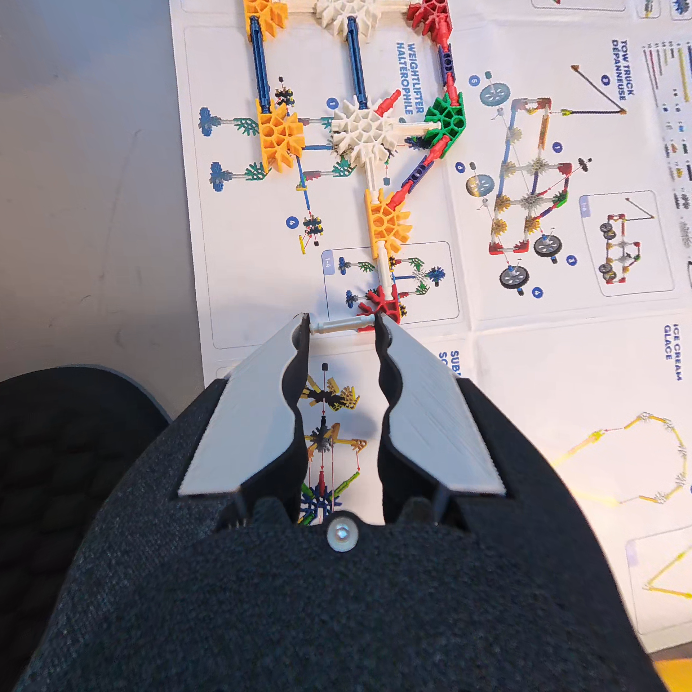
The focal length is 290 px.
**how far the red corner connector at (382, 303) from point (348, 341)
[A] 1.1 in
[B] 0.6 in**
A

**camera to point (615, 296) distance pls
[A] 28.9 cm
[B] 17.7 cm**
B

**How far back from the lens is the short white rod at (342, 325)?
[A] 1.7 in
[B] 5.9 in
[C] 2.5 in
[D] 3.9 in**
B

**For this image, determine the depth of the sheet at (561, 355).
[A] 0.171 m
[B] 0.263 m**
A

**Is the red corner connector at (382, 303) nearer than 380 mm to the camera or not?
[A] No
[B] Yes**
B

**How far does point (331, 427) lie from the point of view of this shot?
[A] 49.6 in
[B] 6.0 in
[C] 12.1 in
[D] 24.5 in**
B

